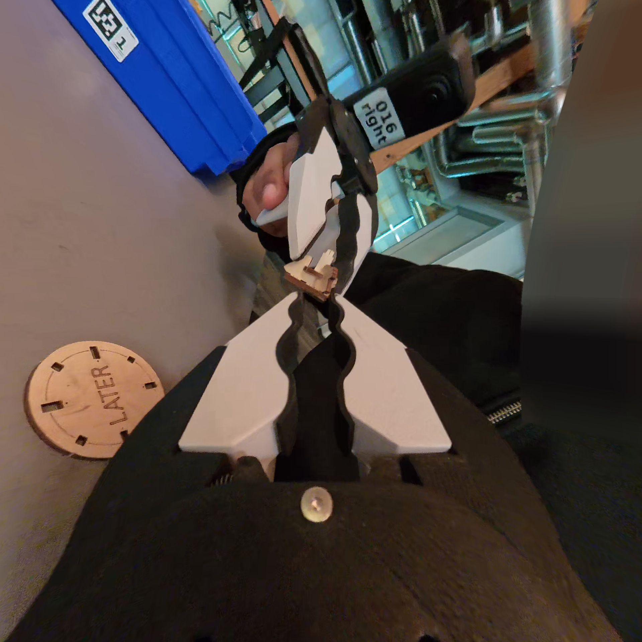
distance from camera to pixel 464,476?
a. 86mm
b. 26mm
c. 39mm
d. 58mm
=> d. 58mm
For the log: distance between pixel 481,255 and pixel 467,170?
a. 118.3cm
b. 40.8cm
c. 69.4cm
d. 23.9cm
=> a. 118.3cm
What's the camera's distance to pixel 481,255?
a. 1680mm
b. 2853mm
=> b. 2853mm
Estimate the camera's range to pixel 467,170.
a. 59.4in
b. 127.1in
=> b. 127.1in
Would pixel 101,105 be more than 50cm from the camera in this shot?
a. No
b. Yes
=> a. No
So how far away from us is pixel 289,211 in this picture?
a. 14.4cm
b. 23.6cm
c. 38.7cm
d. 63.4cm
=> a. 14.4cm
